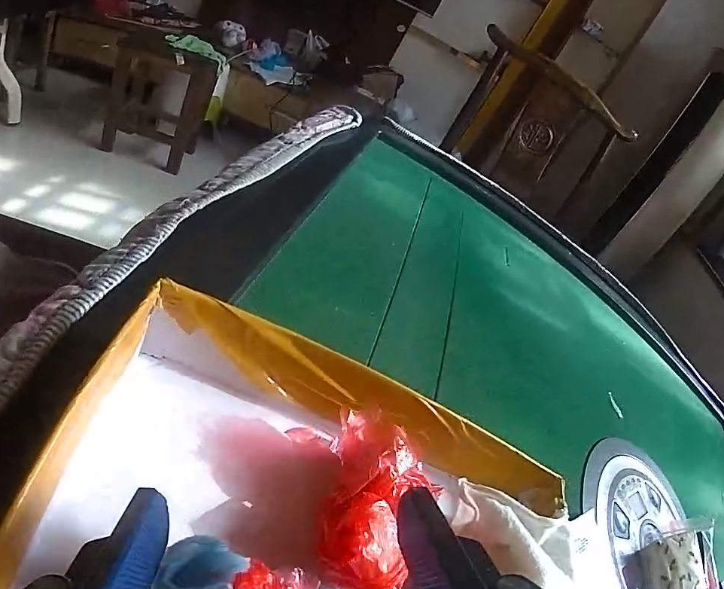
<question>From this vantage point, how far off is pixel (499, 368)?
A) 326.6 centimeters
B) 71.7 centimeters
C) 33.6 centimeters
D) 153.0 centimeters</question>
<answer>C</answer>
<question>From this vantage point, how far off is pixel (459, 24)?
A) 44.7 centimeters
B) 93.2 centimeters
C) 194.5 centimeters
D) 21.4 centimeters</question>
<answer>C</answer>
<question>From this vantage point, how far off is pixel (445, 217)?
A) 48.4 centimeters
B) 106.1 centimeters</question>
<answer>A</answer>
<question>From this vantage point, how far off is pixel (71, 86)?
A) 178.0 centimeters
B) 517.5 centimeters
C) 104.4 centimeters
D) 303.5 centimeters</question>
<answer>A</answer>
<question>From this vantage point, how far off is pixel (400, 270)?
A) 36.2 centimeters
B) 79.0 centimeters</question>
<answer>A</answer>
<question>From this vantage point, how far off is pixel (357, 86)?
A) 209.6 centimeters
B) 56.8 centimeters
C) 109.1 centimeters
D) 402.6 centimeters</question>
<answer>A</answer>
